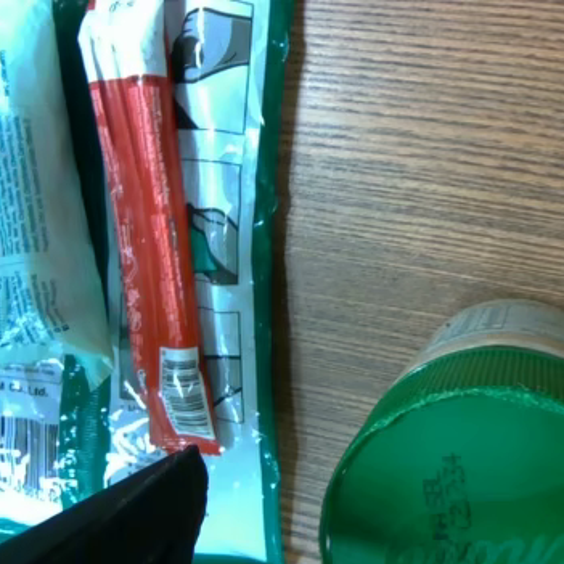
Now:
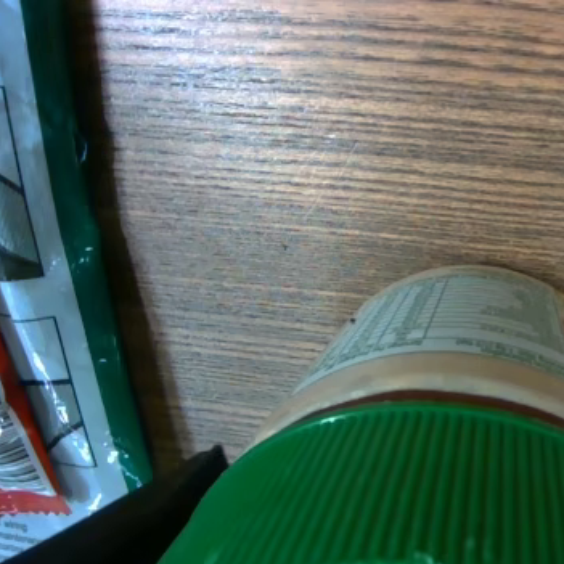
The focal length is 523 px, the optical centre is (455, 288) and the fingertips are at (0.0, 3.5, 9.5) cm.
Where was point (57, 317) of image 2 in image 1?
[240, 312]
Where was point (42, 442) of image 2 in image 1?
[212, 400]
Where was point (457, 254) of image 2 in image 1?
[511, 292]
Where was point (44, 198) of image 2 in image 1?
[248, 234]
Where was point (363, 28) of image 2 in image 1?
[465, 144]
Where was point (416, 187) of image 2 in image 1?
[488, 245]
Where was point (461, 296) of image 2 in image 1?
[520, 312]
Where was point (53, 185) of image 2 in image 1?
[254, 226]
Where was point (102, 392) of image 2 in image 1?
[257, 368]
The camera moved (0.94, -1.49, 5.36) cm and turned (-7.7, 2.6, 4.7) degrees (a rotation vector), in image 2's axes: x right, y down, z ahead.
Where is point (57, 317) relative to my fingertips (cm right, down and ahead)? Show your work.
In image 1: (240, 312)
Lens distortion: small
With the camera's turn undone = (240, 312) rotated by (7.7, -2.6, -4.7) degrees = (211, 260)
Disparity in x = 211 - 57 = 154 px
Pixels from centre = 211 - 455 = -244 px
Depth = (focal length × move right - pixels from centre × move ahead) / disparity = (523 × 0.94 - (-244) × 5.36) / 154 = (491.62 - (-1307.84)) / 154 = 1799.46 / 154 = 11.7 cm
Right of the camera = (x - centre x) × depth / focal length = (57 - 455) × 11.7 / 523 = -8.9 cm
Down from the camera = (y - centre y) × depth / focal length = (317 - 288) × 11.7 / 523 = 0.6 cm
From the fingertips = (right, down, depth) - fingertips = (-8.9, 0.6, 11.7) - (0.0, 3.5, 9.5) = (-8.9, -2.9, 2.2) cm
If I closed now, would that point be between the fingertips? no
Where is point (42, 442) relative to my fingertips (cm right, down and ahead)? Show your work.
In image 1: (212, 400)
Lens distortion: small
With the camera's turn undone = (212, 400) rotated by (7.7, -2.6, -4.7) degrees = (196, 350)
Disparity in x = 196 - 42 = 154 px
Pixels from centre = 196 - 455 = -259 px
Depth = (focal length × move right - pixels from centre × move ahead) / disparity = (523 × 0.94 - (-259) × 5.36) / 154 = (491.62 - (-1388.24)) / 154 = 1879.86 / 154 = 12.2 cm
Right of the camera ≈ -9.8 cm
Down from the camera ≈ 3.7 cm
From the fingertips = (right, down, depth) - fingertips = (-9.8, 3.7, 12.2) - (0.0, 3.5, 9.5) = (-9.8, 0.2, 2.7) cm
If I closed now, would that point be between the fingertips? no
